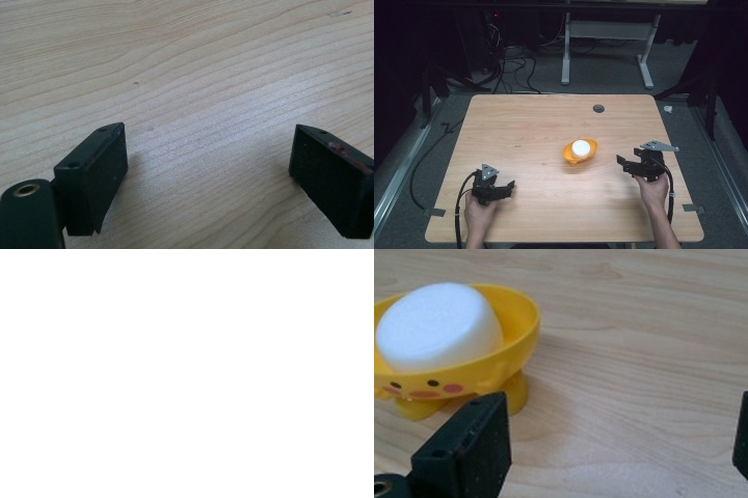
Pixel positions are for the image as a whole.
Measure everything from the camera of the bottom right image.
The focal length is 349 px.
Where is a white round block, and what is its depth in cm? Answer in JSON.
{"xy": [437, 326], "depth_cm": 18.2}
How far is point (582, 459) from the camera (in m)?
0.197
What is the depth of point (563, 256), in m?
0.329
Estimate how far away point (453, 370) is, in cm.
17.2
